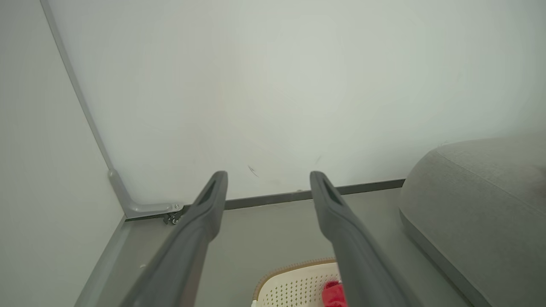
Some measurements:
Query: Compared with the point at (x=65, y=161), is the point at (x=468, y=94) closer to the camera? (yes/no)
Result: no
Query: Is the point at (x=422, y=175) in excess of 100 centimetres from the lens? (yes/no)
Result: no
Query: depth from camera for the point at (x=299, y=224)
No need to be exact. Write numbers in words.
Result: eighty-four centimetres
